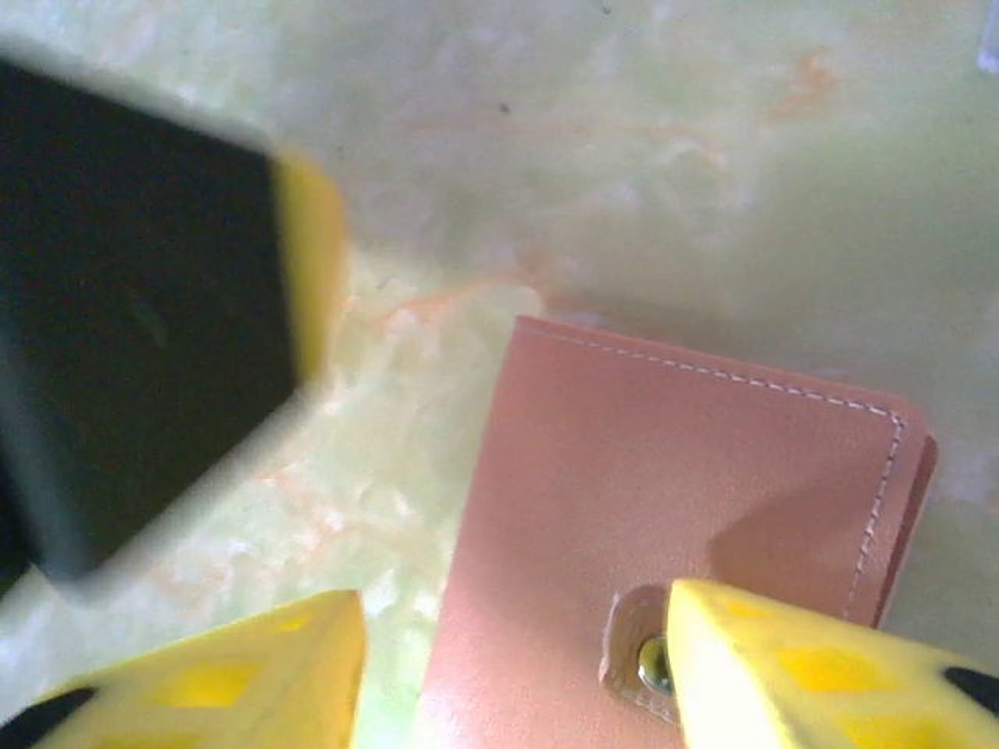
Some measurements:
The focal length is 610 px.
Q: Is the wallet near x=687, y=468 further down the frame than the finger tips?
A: no
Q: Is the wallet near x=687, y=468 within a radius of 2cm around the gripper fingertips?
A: no
